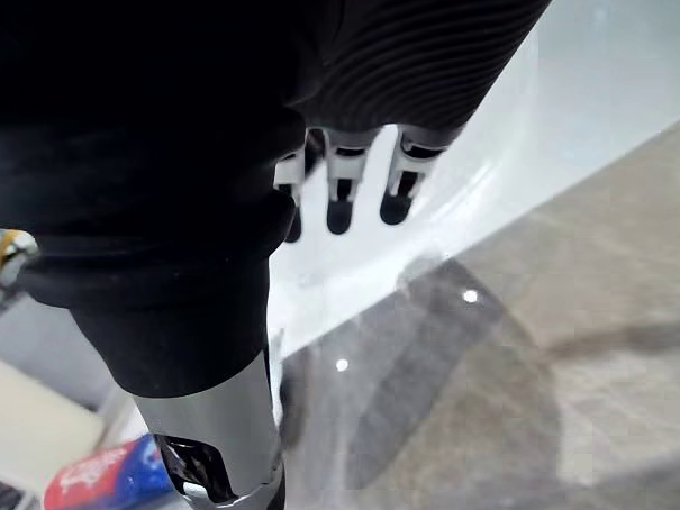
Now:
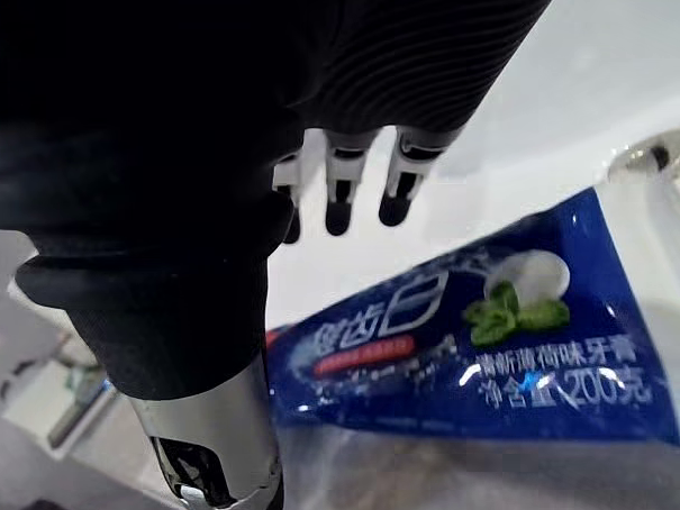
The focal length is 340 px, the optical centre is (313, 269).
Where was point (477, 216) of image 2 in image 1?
[331, 312]
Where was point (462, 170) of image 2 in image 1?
[323, 276]
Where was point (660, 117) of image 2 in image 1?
[423, 241]
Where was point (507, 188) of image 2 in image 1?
[349, 289]
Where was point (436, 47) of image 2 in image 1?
on the gripper
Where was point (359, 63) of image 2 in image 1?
on the gripper
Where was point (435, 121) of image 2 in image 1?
on the gripper
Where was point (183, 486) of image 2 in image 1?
on the gripper
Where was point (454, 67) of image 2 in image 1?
on the gripper
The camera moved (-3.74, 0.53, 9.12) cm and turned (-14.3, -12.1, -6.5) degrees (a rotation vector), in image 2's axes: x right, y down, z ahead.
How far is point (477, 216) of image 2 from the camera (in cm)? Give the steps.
Same point in image 1: (331, 312)
Lens distortion: small
Without the rotation = (331, 312) rotated by (14.3, 12.1, 6.5) degrees = (405, 233)
Parallax in x = 405 - 477 = -72 px
Pixels from centre = 405 - 313 = 92 px
Depth = (focal length * move right - pixels from centre * move ahead) / parallax = (340 * (-3.74) - 92 * 9.12) / (-72) = (-1271.6 - 839.04) / (-72) = -2110.64 / (-72) = 29.3 cm
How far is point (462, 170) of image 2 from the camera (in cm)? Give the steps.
Same point in image 1: (323, 276)
Lens distortion: small
Without the rotation = (323, 276) rotated by (14.3, 12.1, 6.5) degrees = (402, 194)
Parallax in x = 402 - 462 = -60 px
Pixels from centre = 402 - 313 = 89 px
Depth = (focal length * move right - pixels from centre * move ahead) / parallax = (340 * (-3.74) - 89 * 9.12) / (-60) = (-1271.6 - 811.68) / (-60) = -2083.28 / (-60) = 34.7 cm
